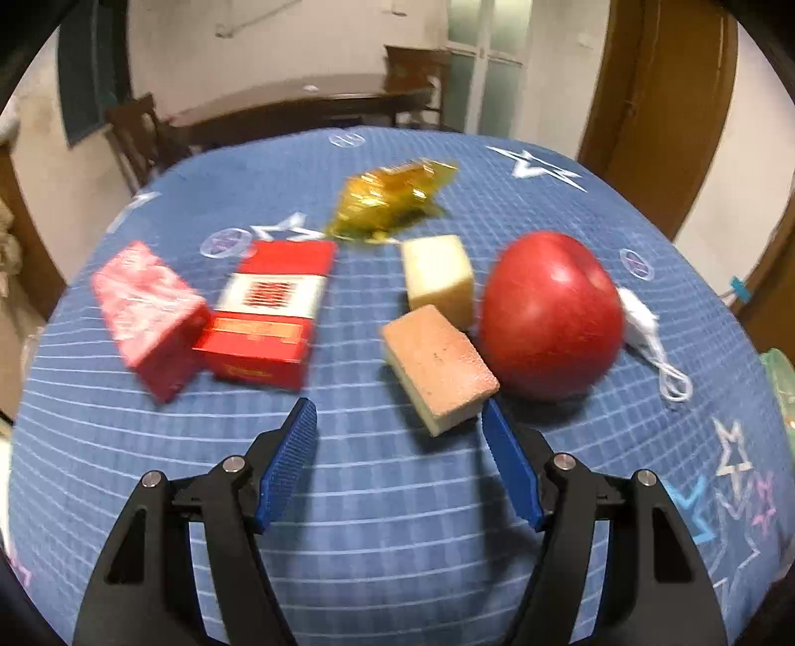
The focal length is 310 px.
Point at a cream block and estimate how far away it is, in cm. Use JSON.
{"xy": [440, 279], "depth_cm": 13.1}
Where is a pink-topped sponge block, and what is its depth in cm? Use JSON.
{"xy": [440, 368], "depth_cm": 11.4}
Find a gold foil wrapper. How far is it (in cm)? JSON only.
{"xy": [393, 199], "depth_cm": 19.7}
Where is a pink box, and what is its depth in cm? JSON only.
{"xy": [149, 313], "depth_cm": 11.2}
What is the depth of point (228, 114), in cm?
59.8
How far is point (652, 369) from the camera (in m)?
0.147
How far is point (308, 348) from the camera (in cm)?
13.1
